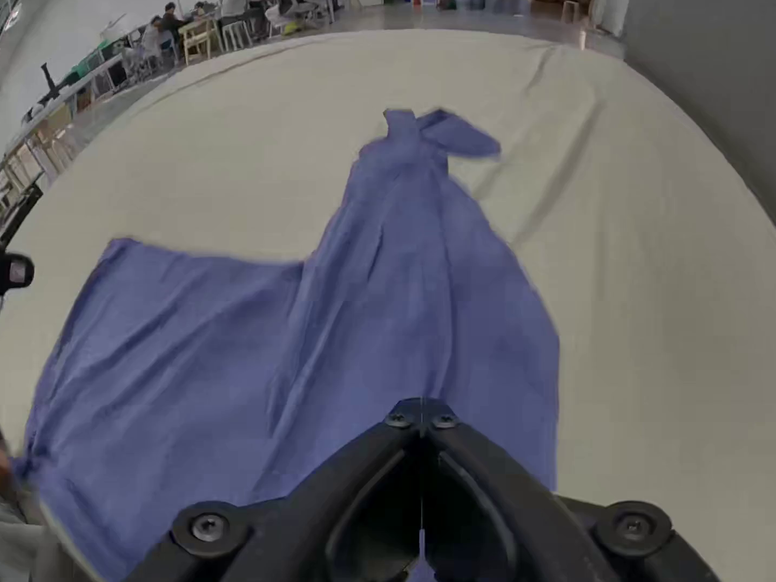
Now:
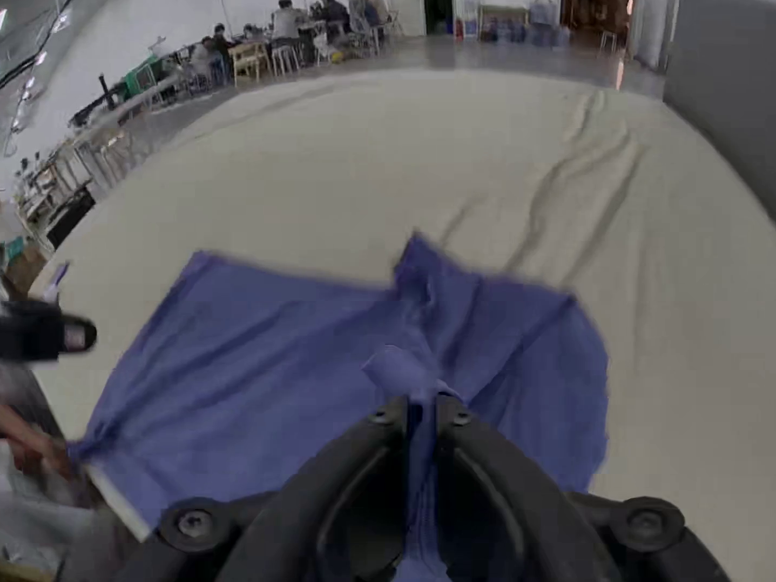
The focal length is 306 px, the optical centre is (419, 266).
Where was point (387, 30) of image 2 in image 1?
[342, 0]
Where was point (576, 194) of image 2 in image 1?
[524, 146]
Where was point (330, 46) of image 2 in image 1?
[283, 18]
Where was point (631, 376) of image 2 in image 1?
[592, 365]
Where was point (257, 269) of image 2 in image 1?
[162, 254]
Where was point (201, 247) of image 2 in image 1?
[118, 233]
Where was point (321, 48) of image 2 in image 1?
[273, 20]
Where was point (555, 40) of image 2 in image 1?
[516, 7]
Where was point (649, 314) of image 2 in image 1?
[614, 285]
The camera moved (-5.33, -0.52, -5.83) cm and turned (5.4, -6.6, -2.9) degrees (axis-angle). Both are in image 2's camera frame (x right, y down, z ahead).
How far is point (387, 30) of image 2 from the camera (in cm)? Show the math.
Match in image 1: (342, 0)
Lens distortion: too large to triangulate
Depth ≈ 496.6 cm
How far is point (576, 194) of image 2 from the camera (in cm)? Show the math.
Match in image 1: (524, 146)
Lens distortion: too large to triangulate
Depth ≈ 42.9 cm
